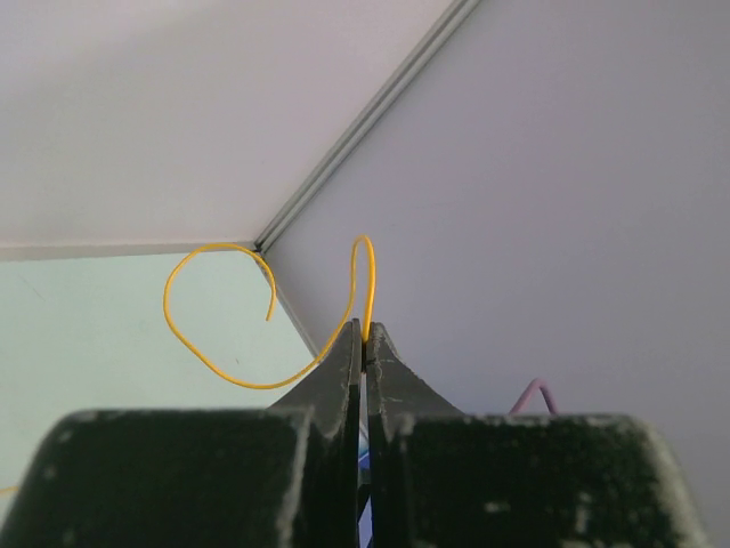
**Question:** Work out how far pixel (x=530, y=308) is from the camera's viewpoint. Use cm.
**Answer:** 74.9 centimetres.

**Question:** How distant is pixel (x=530, y=308) from pixel (x=566, y=209), in cm?
**Answer:** 17.2 centimetres.

**Question:** Work out which of pixel (x=495, y=498) and pixel (x=284, y=241) is closer to the camera.
**Answer:** Pixel (x=495, y=498).

